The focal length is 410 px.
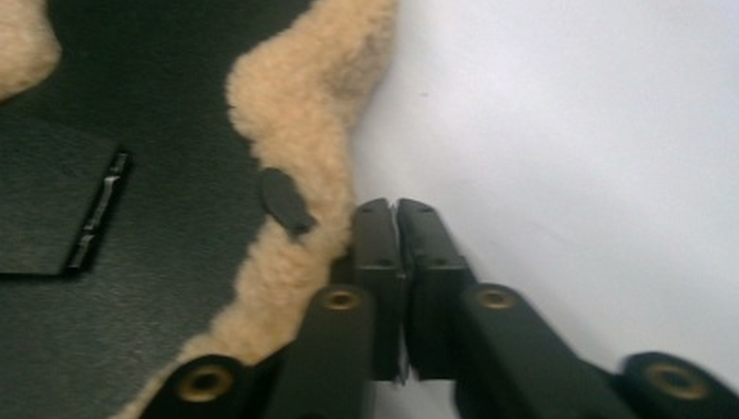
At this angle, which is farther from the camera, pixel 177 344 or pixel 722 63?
pixel 722 63

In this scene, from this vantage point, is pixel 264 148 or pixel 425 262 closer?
pixel 425 262

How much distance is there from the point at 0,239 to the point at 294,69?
0.243 feet

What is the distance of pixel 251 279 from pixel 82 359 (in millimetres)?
36

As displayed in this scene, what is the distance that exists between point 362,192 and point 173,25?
0.232ft

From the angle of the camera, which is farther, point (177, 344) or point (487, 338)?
point (177, 344)

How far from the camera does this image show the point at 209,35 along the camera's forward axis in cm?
11.3

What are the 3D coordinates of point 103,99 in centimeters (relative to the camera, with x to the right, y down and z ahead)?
(-6.6, -2.7, 9.9)

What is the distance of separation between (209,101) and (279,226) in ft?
0.127

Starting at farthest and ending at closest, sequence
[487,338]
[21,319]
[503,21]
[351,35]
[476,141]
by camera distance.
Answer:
[503,21], [476,141], [351,35], [21,319], [487,338]

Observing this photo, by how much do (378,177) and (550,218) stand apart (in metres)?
0.052

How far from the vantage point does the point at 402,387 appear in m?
0.093

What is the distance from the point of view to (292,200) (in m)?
0.093

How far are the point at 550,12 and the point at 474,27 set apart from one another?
3.1 cm

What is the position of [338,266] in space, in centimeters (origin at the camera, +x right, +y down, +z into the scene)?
(-0.7, 1.2, 8.5)

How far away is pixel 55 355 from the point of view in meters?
0.080

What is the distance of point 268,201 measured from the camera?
9.2 cm

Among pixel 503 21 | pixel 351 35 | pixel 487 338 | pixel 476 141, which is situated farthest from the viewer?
pixel 503 21

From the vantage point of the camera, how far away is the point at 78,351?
81mm

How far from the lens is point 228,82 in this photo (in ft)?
0.348

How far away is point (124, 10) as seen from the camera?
110 mm

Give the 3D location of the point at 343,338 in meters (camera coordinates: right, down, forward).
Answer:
(-0.004, 0.018, 0.059)

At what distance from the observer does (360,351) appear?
0.056m
